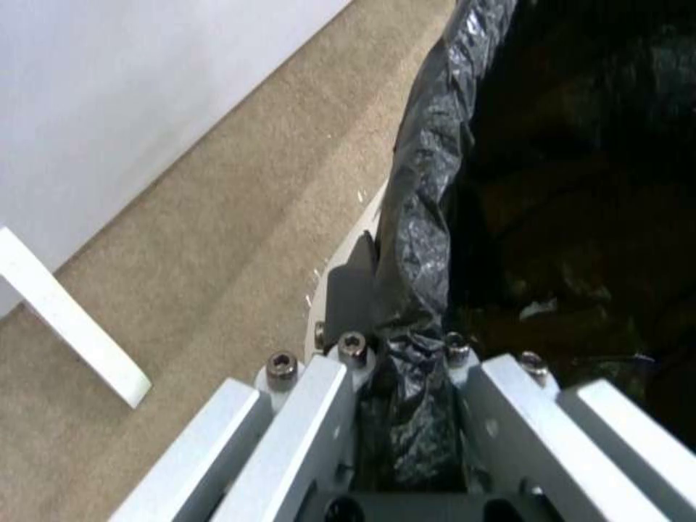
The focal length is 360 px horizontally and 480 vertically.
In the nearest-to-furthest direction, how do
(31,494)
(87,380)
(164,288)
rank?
1. (31,494)
2. (87,380)
3. (164,288)

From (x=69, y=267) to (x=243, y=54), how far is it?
274mm

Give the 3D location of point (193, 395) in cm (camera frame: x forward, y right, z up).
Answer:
(38.1, -16.5, -10.9)

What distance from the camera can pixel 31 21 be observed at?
0.23 m

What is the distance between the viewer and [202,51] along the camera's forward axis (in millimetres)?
381

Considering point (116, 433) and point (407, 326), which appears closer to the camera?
point (407, 326)

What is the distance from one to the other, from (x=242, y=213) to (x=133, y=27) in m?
0.21

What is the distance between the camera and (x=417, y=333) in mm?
93

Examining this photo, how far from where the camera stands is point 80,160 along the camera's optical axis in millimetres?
315

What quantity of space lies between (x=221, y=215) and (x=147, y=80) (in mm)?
154

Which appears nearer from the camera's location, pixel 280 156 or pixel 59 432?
pixel 59 432

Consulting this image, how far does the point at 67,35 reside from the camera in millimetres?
251

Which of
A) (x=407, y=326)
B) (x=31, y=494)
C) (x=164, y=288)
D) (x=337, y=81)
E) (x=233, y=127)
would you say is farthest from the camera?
(x=337, y=81)

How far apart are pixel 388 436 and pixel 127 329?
38.7cm

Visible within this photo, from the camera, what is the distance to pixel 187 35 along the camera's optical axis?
0.35m

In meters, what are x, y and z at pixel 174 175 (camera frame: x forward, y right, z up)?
(0.456, -0.223, 0.083)

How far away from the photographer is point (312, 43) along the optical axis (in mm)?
618

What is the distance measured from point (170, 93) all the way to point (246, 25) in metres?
0.12

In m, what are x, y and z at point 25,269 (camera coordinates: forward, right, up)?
(0.290, -0.266, -0.005)

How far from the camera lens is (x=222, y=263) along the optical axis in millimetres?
439

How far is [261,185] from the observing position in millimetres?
493

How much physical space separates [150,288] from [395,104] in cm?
46.4

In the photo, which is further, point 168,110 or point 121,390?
point 168,110
